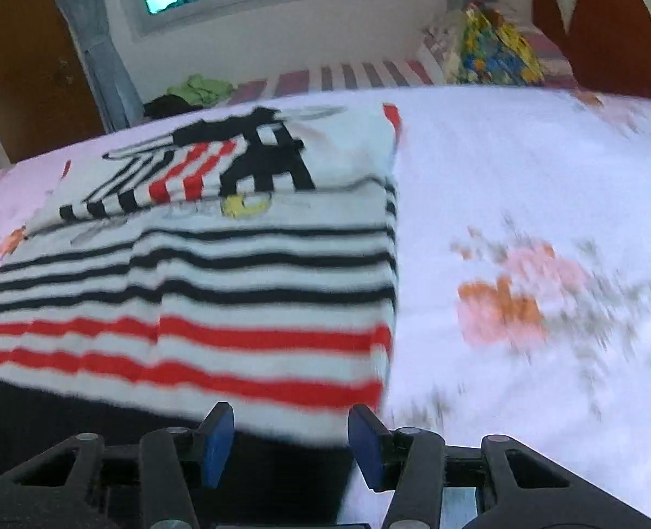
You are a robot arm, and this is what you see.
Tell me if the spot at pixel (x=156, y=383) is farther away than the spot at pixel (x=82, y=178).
no
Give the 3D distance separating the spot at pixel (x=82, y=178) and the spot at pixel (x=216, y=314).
39.7 cm
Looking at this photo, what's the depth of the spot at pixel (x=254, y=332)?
25.5 cm
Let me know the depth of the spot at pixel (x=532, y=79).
115.9 cm
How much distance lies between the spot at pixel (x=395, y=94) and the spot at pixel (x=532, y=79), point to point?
91.4 cm
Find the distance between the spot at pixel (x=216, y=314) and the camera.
27.1 cm
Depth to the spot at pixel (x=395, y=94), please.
59.3 cm
